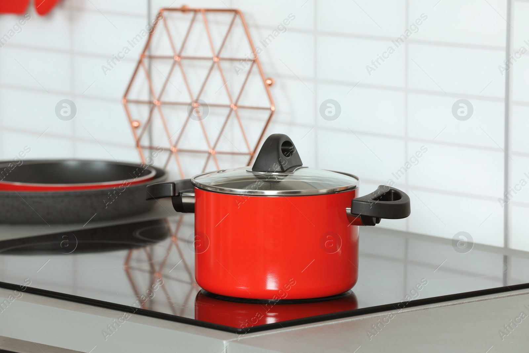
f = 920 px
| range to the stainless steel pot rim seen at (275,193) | 1053 millimetres. |
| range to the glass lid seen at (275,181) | 1075 millimetres. |
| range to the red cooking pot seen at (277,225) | 1057 millimetres. |
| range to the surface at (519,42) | 1343 millimetres. |
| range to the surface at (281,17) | 1603 millimetres. |
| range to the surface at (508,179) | 1380 millimetres. |
